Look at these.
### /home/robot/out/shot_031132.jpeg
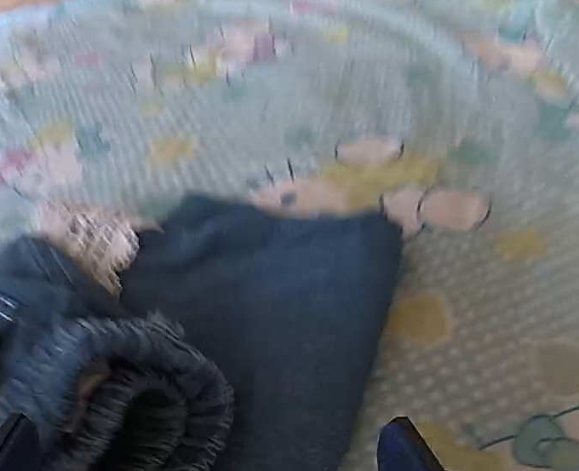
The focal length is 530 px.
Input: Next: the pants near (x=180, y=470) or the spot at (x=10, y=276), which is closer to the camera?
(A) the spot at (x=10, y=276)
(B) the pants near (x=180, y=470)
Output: B
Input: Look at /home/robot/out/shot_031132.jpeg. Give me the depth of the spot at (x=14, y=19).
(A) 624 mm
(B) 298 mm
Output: A
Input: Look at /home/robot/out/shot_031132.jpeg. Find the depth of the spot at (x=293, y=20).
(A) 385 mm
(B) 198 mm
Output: A
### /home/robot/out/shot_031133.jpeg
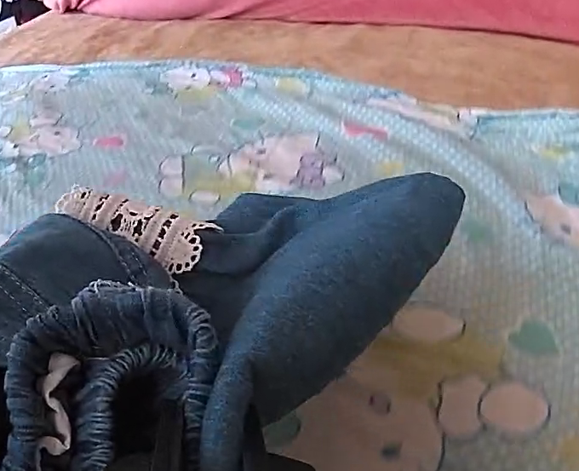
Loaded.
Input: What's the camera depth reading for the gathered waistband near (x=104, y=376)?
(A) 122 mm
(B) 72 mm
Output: A
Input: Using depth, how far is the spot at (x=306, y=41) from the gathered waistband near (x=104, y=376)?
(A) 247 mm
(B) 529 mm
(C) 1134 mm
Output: B
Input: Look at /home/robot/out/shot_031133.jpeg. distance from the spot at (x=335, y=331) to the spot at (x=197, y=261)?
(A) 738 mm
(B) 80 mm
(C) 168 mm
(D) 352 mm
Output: B
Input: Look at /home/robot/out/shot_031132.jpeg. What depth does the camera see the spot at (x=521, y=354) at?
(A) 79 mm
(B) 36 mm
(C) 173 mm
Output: C
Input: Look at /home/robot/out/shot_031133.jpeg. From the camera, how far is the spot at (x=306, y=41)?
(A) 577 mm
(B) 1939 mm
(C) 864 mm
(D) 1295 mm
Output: A
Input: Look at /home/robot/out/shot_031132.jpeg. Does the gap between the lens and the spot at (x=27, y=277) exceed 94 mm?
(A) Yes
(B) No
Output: A
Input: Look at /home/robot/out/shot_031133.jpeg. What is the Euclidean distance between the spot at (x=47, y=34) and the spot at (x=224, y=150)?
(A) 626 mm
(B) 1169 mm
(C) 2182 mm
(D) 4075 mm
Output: A
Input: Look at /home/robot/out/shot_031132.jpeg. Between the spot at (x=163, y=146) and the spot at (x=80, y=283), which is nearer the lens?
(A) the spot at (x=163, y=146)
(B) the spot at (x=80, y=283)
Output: B
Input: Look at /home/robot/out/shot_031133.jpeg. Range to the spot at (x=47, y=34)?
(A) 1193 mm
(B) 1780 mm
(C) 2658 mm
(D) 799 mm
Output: D
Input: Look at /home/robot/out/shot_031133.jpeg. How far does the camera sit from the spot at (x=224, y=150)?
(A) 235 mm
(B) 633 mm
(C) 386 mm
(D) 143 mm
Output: C
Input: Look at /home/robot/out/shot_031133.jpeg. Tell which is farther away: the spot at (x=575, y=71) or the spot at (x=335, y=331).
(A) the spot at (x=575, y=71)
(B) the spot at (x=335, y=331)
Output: A
